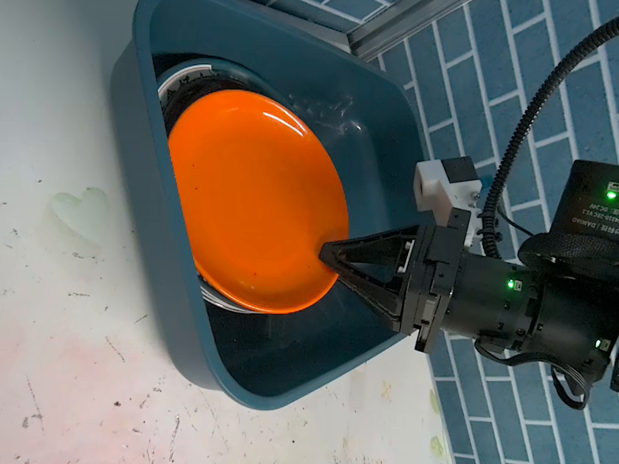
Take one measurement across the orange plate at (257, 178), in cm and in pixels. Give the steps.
True span: about 15.3 cm
Edges: (237, 90), (288, 312)
Span in pixels = sqrt((288 - 237)^2 + (312 - 90)^2) = 228 px
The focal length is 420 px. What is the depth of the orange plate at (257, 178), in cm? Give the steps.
Depth = focal length * true span / span in pixels = 420 * 15.3 / 228 = 28.2 cm
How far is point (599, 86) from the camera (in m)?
0.452
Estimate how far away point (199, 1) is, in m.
0.252
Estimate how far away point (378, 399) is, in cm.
47.6
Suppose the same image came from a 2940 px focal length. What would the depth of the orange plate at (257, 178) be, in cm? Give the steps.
Depth = focal length * true span / span in pixels = 2940 * 15.3 / 228 = 197.3 cm
